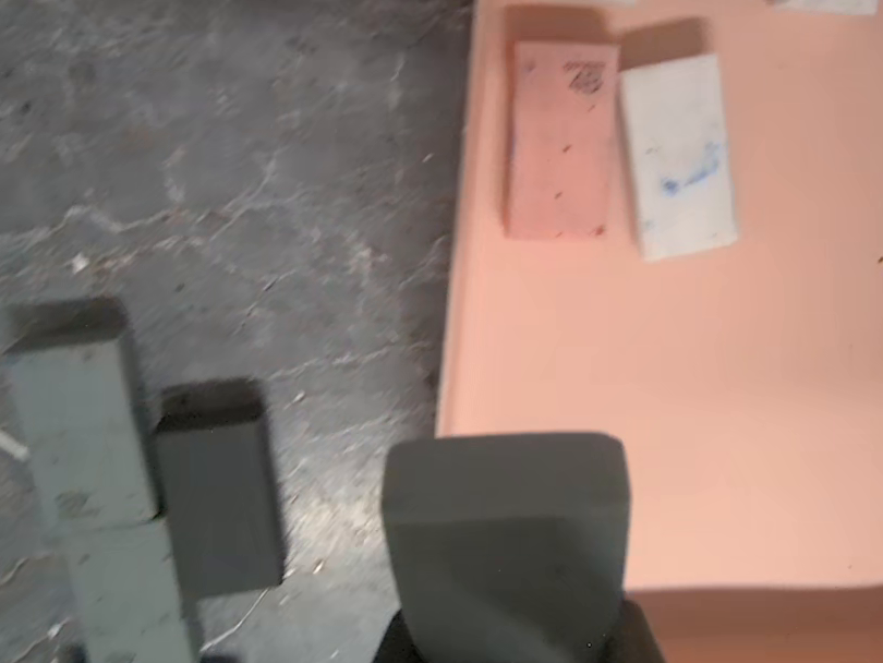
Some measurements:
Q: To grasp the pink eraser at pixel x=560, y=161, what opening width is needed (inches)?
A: 1.0
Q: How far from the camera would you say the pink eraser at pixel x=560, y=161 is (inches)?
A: 6.8
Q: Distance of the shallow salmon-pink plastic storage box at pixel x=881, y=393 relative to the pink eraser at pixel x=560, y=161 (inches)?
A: 4.6
